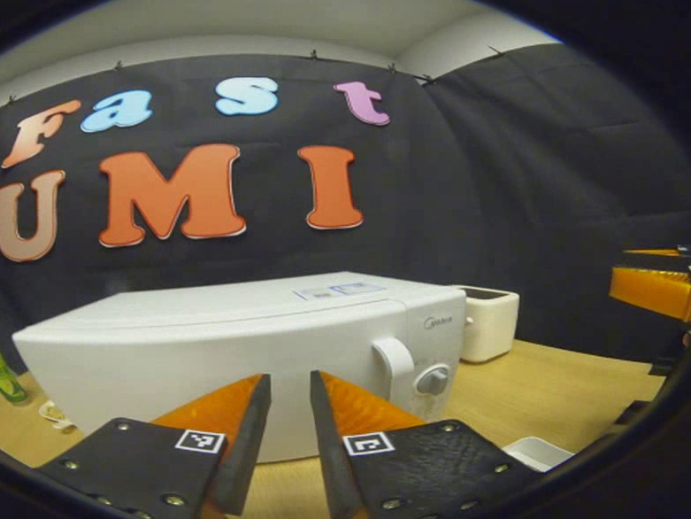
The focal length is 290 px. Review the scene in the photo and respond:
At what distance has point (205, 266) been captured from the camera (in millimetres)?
690

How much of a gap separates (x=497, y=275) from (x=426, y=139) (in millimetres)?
706

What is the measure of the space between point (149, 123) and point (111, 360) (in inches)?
32.90

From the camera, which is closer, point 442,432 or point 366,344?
point 442,432

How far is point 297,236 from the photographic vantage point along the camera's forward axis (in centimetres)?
81.8

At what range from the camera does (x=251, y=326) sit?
0.202 meters

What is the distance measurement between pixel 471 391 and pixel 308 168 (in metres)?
0.790

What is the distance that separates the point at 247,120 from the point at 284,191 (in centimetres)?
29.8

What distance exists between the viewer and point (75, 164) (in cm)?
49.7

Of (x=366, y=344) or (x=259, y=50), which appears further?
(x=259, y=50)

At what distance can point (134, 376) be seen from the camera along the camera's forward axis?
0.157 metres

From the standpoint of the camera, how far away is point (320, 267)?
85.6 cm

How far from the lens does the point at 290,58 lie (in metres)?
0.862

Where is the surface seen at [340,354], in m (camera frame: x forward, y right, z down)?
(0.227, -0.002, 0.091)

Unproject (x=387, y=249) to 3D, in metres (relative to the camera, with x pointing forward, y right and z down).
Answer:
(0.976, 0.146, -0.040)

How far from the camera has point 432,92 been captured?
116.3 cm

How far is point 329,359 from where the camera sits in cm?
22.3

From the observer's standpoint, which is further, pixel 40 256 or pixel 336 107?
pixel 336 107

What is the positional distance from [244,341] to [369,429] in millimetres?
137

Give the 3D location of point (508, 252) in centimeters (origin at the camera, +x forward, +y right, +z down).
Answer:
(105.6, 69.8, -3.4)

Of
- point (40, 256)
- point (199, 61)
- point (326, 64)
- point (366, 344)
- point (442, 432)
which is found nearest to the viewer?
point (442, 432)

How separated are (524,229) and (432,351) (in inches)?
40.45

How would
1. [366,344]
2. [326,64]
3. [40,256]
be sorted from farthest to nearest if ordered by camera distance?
[326,64]
[40,256]
[366,344]
